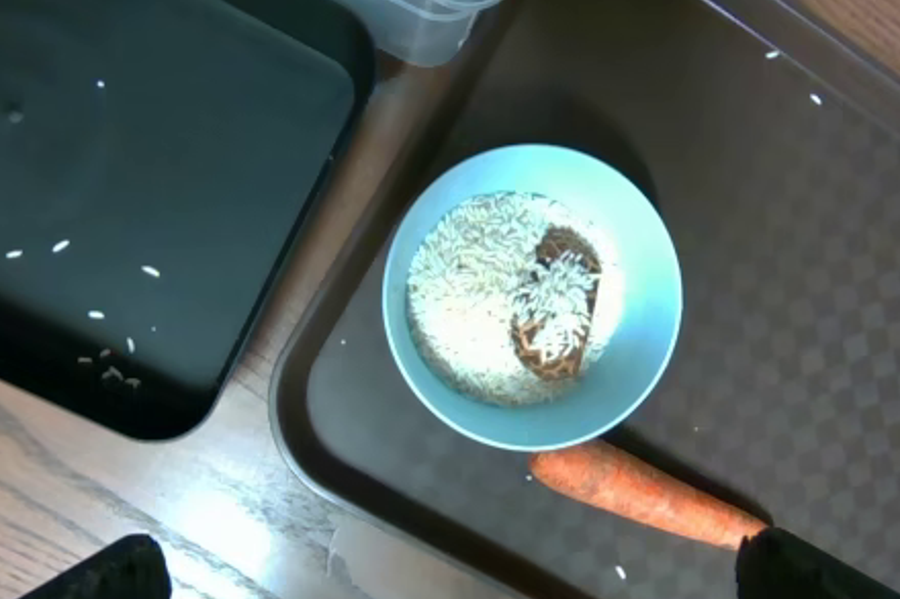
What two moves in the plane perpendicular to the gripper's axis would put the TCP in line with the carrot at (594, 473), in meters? Right: 0.06 metres, down: 0.11 metres.
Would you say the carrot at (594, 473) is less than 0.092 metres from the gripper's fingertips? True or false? False.
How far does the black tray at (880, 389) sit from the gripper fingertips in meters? Roughly 0.32 metres.
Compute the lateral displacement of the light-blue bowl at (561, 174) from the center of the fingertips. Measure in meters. Right: 0.05 metres.
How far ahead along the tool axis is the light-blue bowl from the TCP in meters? Roughly 0.21 metres.
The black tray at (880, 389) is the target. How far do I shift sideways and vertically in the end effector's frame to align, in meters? Right: 0.21 metres, down: 0.10 metres.
